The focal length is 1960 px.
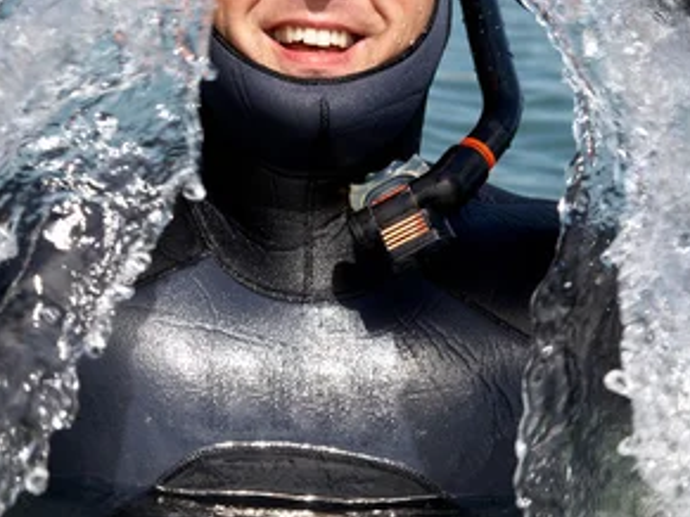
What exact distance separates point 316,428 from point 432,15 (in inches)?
25.6

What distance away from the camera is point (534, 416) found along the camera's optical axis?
9.51 feet

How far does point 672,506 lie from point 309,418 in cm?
55

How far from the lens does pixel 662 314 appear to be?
2883mm

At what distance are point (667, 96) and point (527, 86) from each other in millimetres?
3326

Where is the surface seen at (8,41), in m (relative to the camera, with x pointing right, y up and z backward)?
(-0.50, 0.32, -2.87)

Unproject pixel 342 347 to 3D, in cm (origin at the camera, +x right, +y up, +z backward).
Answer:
(0, -14, -304)

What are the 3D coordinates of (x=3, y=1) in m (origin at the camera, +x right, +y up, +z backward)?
(-0.49, 0.37, -2.79)

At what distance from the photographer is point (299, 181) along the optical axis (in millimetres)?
3015

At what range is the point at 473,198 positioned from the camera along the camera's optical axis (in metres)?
3.15

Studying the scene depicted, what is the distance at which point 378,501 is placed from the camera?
3035 millimetres

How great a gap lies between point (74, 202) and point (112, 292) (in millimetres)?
146

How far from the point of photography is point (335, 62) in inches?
113

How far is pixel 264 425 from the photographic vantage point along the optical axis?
9.86ft

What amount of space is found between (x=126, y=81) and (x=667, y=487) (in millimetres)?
1020

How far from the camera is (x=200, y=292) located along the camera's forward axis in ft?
9.97

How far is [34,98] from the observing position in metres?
2.92

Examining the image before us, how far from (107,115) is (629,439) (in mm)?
1015
